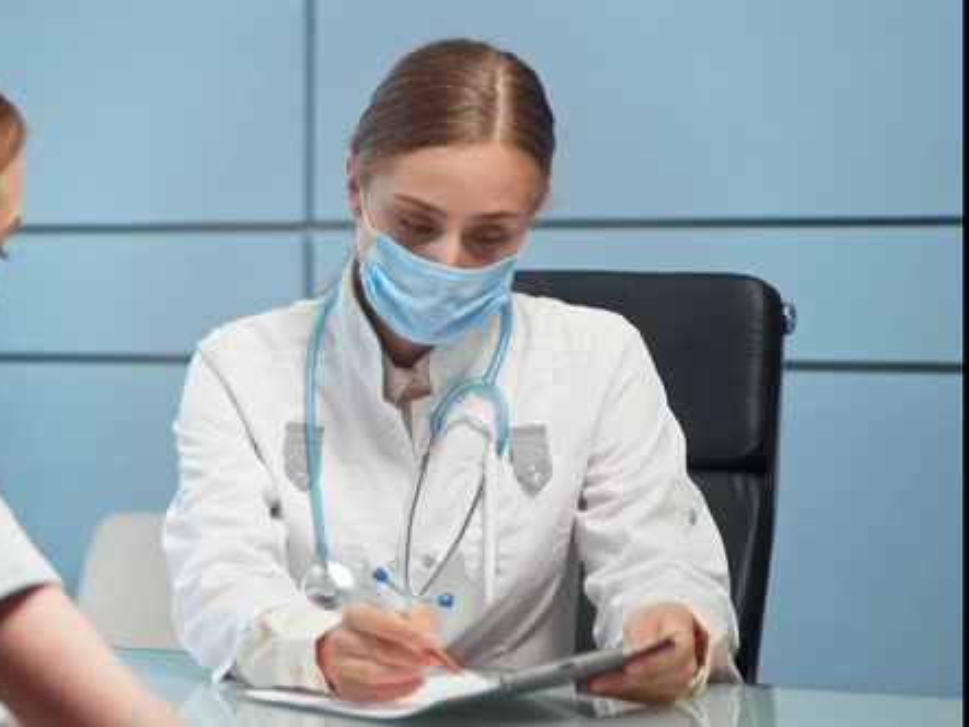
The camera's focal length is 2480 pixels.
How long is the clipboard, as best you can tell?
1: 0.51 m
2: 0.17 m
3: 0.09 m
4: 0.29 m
4
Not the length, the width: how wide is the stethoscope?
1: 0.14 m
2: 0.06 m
1
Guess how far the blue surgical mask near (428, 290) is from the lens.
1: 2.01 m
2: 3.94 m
1
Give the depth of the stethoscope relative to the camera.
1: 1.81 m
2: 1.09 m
1
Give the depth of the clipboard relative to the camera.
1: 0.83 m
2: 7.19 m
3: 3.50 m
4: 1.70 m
4
